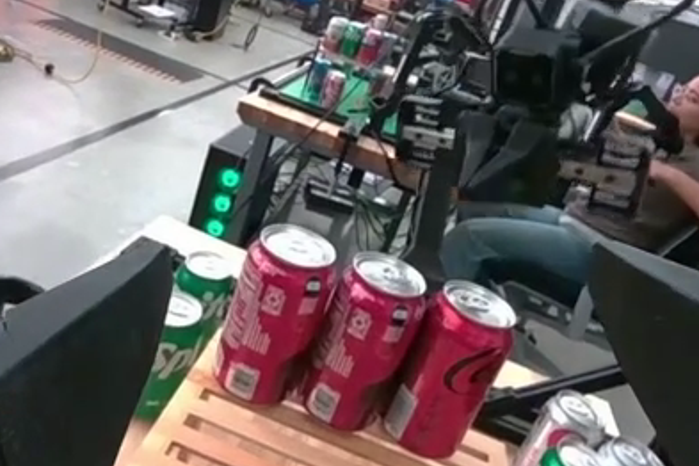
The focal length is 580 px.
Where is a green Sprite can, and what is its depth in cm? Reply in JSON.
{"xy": [205, 274], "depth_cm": 62.8}
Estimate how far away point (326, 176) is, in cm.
288.7
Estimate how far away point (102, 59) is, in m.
4.484
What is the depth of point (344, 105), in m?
1.973
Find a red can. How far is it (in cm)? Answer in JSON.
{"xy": [283, 290], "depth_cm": 38.5}
